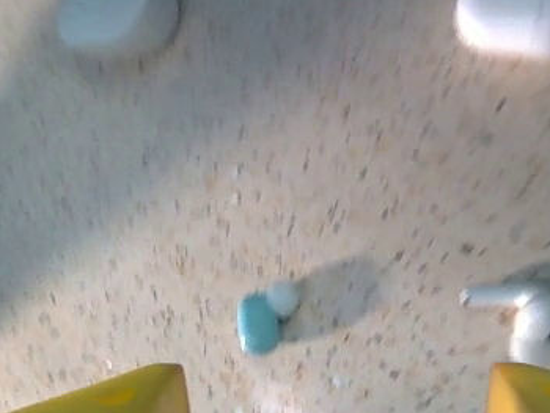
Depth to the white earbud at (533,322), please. 0.166 m
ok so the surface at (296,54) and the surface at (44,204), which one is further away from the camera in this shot the surface at (44,204)
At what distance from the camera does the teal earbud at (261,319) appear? 0.215 m
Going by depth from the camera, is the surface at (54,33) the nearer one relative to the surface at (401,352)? no
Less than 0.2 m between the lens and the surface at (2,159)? no
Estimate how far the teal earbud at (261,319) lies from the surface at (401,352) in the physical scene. 0.049 m
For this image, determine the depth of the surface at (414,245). 0.203 m
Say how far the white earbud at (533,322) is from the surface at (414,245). 0.048 m
